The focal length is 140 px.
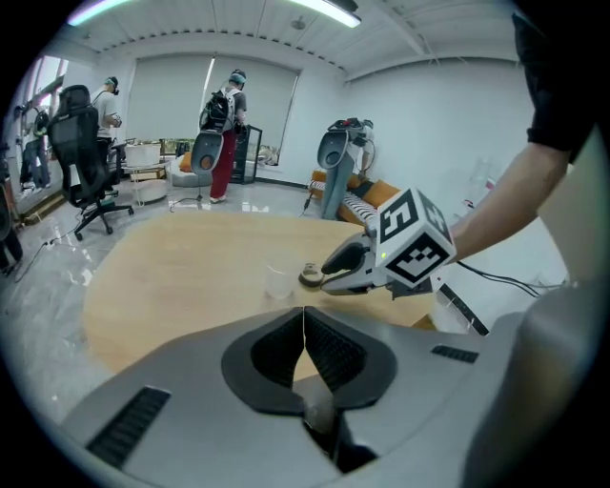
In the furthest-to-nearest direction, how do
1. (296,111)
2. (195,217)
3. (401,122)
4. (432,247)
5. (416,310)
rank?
(296,111) > (401,122) > (195,217) > (416,310) > (432,247)

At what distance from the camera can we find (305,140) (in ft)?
9.191

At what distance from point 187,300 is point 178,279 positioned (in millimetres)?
54

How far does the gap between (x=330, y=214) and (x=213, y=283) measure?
1.662 m

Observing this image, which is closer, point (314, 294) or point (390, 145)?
point (314, 294)

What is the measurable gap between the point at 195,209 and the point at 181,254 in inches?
56.34

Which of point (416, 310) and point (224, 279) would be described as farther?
point (416, 310)

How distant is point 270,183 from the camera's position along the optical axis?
3.017 m

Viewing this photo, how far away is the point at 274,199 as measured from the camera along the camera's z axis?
215.5cm

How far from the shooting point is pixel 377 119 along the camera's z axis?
1.794 meters

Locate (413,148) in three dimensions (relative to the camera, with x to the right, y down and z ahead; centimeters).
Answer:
(141.0, -117.4, 139.1)

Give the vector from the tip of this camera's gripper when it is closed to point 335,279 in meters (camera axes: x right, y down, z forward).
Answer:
(0.042, 0.010, 0.109)

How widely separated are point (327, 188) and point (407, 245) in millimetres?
1706

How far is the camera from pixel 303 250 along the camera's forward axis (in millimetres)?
403

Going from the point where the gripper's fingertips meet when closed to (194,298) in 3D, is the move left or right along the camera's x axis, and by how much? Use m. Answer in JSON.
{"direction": "left", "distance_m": 0.194}

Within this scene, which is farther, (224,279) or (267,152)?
(267,152)

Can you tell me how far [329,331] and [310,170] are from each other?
3514 mm

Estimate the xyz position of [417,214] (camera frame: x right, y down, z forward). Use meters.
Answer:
(0.104, -0.022, 0.109)

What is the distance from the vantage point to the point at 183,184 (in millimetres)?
1726

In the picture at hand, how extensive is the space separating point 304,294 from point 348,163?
61.80 inches

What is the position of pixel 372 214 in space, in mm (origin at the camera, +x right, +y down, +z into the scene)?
(693, -248, 1353)

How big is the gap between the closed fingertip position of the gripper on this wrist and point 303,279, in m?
0.192

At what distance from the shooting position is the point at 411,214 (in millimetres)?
117

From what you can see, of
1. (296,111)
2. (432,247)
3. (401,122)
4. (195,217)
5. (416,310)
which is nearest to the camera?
(432,247)

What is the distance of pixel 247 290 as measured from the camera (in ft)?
0.829

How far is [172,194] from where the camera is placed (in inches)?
57.76

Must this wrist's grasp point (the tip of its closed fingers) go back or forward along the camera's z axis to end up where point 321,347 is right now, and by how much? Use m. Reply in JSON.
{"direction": "back", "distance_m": 0.033}
